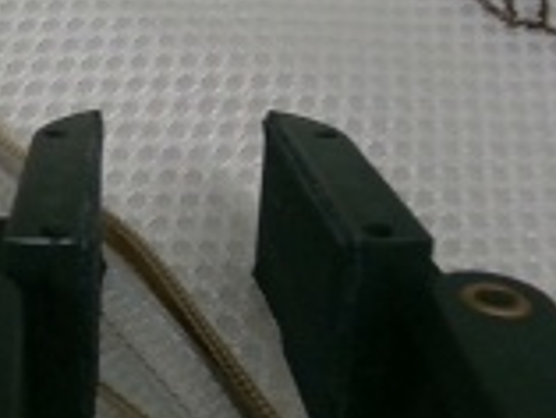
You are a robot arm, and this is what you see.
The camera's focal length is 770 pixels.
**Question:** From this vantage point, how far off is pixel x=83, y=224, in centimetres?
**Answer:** 7.3

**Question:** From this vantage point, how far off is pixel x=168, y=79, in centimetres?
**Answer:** 12.2

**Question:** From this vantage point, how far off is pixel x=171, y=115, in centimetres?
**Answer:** 12.0

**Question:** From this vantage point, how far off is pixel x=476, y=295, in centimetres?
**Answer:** 7.5

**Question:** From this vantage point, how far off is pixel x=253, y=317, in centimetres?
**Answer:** 10.6

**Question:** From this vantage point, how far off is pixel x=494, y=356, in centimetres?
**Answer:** 6.7

